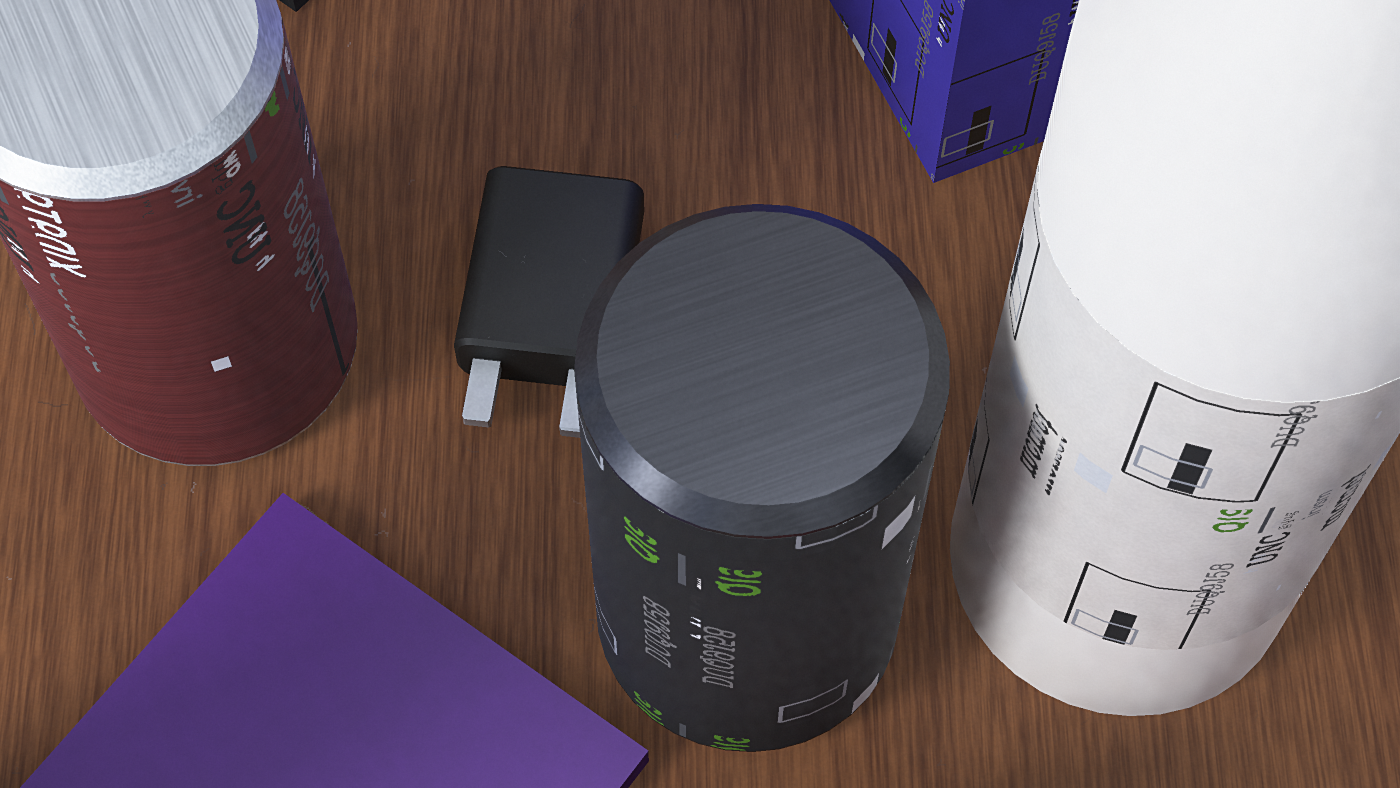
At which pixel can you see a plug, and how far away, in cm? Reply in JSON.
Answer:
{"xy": [538, 279], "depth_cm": 54.2}

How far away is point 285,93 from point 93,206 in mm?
43

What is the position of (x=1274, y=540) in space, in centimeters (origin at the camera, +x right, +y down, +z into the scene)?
(10.4, 2.7, 43.3)

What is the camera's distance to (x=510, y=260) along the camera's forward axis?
544mm

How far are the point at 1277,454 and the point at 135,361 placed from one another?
23.3 centimetres

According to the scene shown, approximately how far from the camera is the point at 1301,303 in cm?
35.3

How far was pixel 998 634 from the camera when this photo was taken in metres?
0.51

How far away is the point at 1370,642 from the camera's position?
52.2 centimetres

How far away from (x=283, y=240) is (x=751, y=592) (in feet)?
0.41

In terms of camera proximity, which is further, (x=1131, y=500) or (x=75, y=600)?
(x=75, y=600)

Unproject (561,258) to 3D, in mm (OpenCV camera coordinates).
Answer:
(-32, -31, 545)

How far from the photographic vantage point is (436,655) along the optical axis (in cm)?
51.2

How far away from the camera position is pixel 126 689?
508 mm

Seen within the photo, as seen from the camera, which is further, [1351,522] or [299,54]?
[299,54]

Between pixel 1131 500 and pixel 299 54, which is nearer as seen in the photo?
pixel 1131 500

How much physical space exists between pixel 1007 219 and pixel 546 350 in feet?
0.39

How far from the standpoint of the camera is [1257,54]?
330 mm

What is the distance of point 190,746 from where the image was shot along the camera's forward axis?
0.50m
